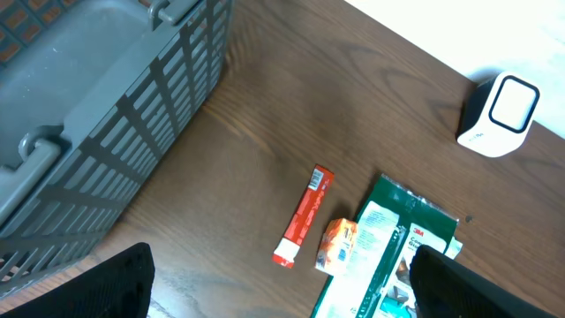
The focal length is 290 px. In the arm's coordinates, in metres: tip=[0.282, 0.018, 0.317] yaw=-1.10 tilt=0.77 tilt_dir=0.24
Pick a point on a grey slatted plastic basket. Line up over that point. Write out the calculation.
Grey slatted plastic basket: at (97, 113)
Spot straight below the gripper: (233, 247)
Error right in the picture ≈ -0.103 m
Error up in the picture ≈ 0.084 m
Picture right, in the arm's axes = (cos(yaw), sin(yaw)) = (cos(-1.10), sin(-1.10)) = (0.454, -0.891)
Picture up, in the arm's axes = (-sin(yaw), cos(yaw)) = (0.891, 0.454)
Move = error right · picture right + error up · picture up = -0.103 · (0.454, -0.891) + 0.084 · (0.891, 0.454) = (0.028, 0.130) m
New position = tip + move = (0.282, 0.018) + (0.028, 0.130) = (0.310, 0.148) m
Distance to move = √(0.028² + 0.130²) = 0.133 m
Lined up before the move (within 0.02 m)? 0.133 ≥ 0.02, so no
